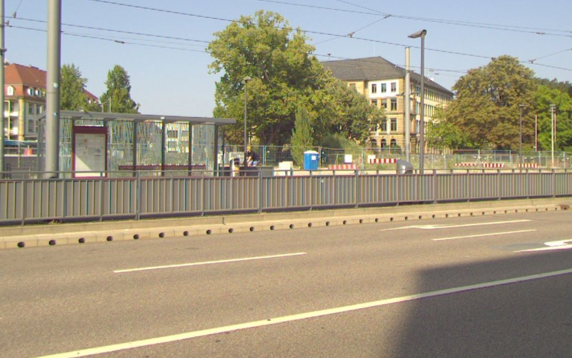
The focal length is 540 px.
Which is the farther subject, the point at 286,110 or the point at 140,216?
the point at 286,110

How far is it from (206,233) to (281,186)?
9.00ft

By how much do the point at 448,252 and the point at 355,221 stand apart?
14.6ft

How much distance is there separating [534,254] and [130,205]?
7.25 m

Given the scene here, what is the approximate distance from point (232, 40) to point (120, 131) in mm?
54859

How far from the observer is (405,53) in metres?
29.3

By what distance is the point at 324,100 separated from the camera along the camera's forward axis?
75.9 metres

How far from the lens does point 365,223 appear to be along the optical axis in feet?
40.8

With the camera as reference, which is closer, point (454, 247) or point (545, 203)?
point (454, 247)

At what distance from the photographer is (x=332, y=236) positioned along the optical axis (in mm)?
10115

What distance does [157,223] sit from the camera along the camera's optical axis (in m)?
10.9

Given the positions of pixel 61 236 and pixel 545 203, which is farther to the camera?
pixel 545 203

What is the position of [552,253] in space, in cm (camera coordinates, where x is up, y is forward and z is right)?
(-106, 830, 395)

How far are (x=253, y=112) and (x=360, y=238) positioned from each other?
213 ft

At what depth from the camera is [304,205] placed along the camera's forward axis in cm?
1345

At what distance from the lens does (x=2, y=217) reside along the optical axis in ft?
31.0

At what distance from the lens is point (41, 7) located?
9.69 meters

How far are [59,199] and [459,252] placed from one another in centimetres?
708

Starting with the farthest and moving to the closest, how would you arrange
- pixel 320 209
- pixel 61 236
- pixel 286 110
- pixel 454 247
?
pixel 286 110
pixel 320 209
pixel 61 236
pixel 454 247

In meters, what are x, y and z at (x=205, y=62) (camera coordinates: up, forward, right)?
(15.98, 75.87, -11.60)

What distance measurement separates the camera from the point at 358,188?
13.9 m

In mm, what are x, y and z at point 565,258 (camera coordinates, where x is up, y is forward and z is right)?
(-1062, 7899, 3936)

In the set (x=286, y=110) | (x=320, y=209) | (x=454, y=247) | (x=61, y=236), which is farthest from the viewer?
(x=286, y=110)
